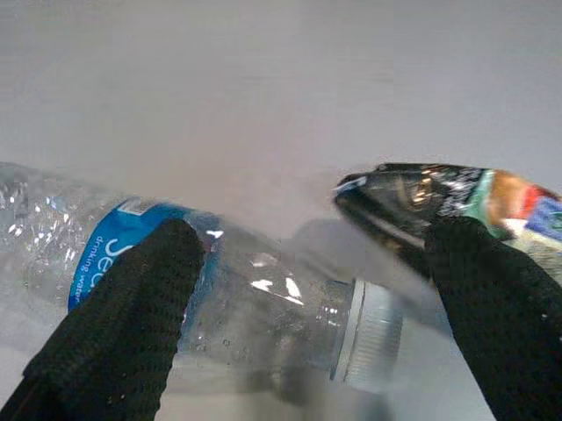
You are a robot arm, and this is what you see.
Operator: need distance the surface at (360, 338) to the bottle located at (219, 280)
Answer in inches. Answer in a sentence.
Robot: The distance from the surface at (360, 338) to the bottle located at (219, 280) is 2in.
Operator: What's the camera's distance to the bottle located at (219, 280)? Answer in inches. Answer in a sentence.
Robot: The bottle located at (219, 280) sits 5in from the camera.
Operator: Could you estimate how far the surface at (152, 268) is from the camera? Answer in inches. Answer in a sentence.
Robot: The camera is separated from the surface at (152, 268) by 3in.
Operator: Tell which is farther away: the surface at (507, 361) or the surface at (327, 405). Answer in a sentence.
Robot: Of the surface at (507, 361) and the surface at (327, 405), the one with the larger depth is the surface at (327, 405).
Operator: What is the distance between the surface at (327, 405) and the surface at (152, 268), measured point to point? Answer in inches. Answer in a sentence.
Robot: Going straight from the surface at (327, 405) to the surface at (152, 268) covers 3in.
Operator: Tell me the distance from the viewpoint to the surface at (122, 215). Answer in inches. Answer in a sentence.
Robot: The distance between the lens and the surface at (122, 215) is 5in.
